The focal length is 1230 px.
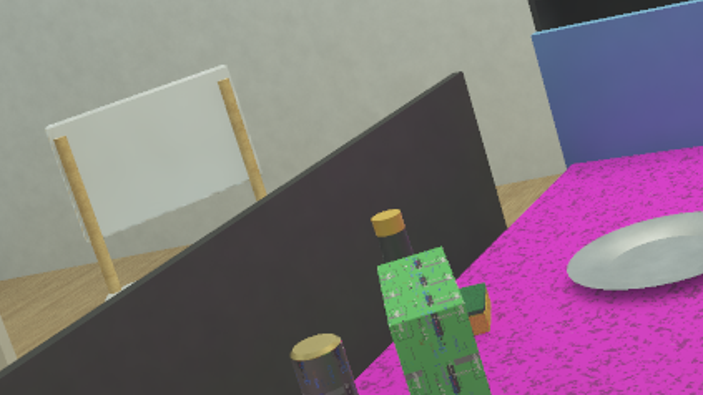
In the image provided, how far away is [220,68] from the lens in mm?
2774

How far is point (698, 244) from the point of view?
1527 millimetres

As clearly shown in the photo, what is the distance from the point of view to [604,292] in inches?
58.39

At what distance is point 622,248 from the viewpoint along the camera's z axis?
1.590 m

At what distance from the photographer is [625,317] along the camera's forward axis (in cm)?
139.4

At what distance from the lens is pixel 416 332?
0.987 m

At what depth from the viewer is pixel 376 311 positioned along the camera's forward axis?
5.950ft

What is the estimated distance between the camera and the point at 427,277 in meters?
1.067
